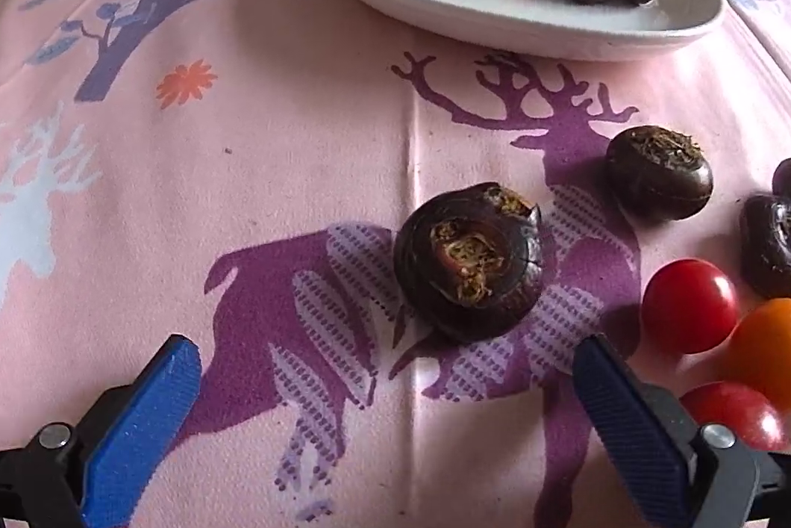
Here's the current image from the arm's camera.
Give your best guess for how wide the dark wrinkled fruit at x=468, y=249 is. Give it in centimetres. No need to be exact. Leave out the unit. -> 4
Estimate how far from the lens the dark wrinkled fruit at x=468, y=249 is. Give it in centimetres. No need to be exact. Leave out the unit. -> 12
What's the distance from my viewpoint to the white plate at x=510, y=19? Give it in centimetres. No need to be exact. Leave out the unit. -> 16
